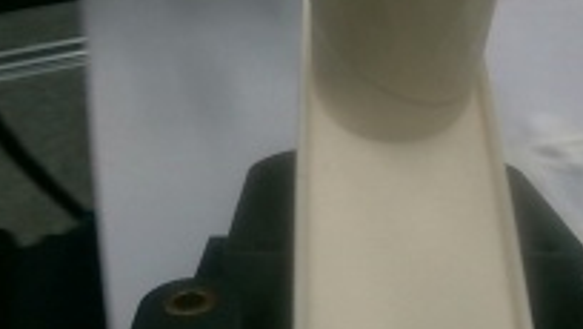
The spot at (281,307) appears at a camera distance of 79 millimetres.
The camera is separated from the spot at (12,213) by 1114 millimetres.
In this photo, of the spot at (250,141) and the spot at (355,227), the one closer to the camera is the spot at (355,227).
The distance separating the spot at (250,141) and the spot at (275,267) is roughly 165 millimetres.
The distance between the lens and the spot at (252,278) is 81 millimetres.
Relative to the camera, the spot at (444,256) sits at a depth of 79 millimetres.
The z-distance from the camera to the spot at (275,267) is 82 millimetres.
